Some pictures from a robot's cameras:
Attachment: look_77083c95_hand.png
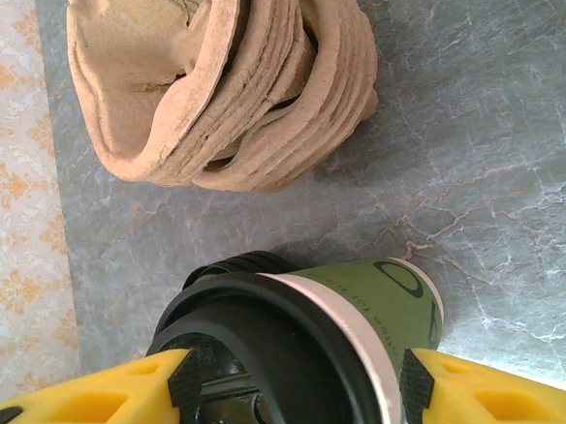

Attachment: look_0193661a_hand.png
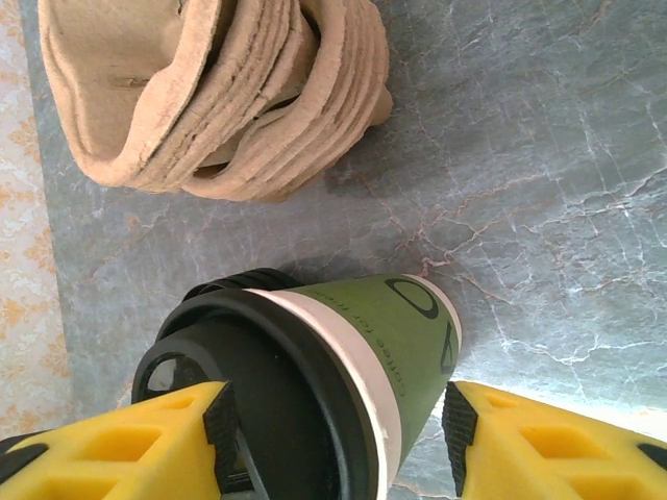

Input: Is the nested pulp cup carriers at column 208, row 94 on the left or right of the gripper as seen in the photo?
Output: Left.
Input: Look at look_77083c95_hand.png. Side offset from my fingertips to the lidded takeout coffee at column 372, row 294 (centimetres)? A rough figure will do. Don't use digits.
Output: Right: three centimetres.
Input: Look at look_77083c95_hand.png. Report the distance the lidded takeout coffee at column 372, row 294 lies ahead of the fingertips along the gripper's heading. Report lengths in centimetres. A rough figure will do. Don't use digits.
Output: Six centimetres.
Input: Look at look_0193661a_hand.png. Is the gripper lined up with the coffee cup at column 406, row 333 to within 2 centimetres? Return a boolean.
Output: False
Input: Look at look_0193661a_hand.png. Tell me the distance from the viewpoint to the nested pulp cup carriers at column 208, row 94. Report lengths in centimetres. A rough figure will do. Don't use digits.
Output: Eleven centimetres.
